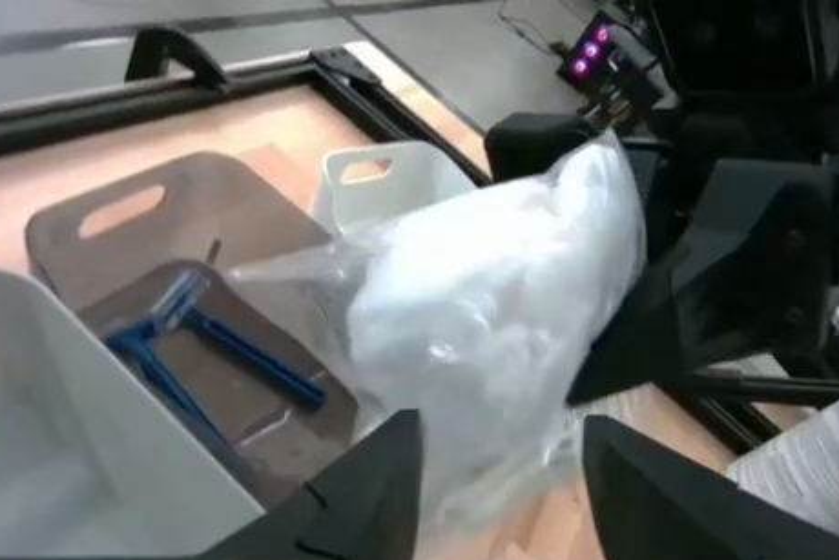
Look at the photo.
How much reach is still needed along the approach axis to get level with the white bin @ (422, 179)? 41.7 cm
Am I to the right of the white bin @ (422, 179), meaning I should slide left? yes
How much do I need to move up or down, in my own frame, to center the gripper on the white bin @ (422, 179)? up 0.8 cm
